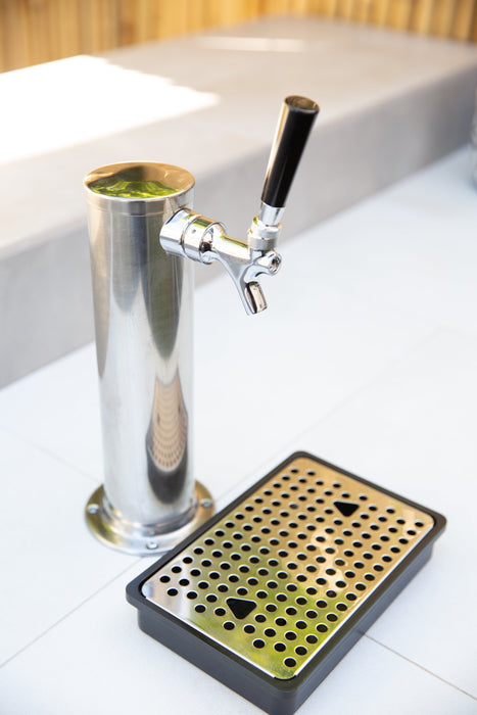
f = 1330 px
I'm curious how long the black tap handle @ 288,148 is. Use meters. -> 0.073 m
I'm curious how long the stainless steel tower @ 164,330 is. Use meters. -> 0.360 m
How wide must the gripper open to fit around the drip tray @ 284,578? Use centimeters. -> 14.8 cm
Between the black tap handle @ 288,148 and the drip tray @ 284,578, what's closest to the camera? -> The black tap handle
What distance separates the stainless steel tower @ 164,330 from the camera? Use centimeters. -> 100.2 cm
